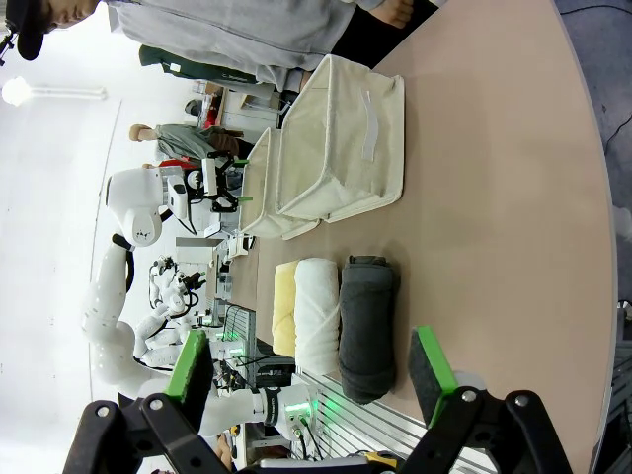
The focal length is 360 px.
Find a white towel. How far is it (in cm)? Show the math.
Pixel: (317, 306)
Edges: (316, 259), (316, 373)
Apparent span = 373 - 259 = 114 px
Physical span ≈ 21.1 cm
Distance from the camera = focal length × physical span / apparent span = 360 × 21.1 / 114 = 66.6 cm
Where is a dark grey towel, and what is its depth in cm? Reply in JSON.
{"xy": [367, 359], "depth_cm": 46.8}
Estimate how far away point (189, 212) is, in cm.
75.1
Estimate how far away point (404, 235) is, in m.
0.515
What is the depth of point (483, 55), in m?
0.377
